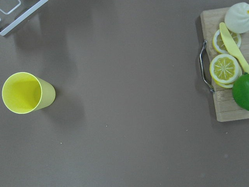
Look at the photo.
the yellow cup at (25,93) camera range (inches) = 15.2
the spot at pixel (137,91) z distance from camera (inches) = 15.8
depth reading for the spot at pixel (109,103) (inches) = 15.9
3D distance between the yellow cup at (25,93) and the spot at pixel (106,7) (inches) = 10.2
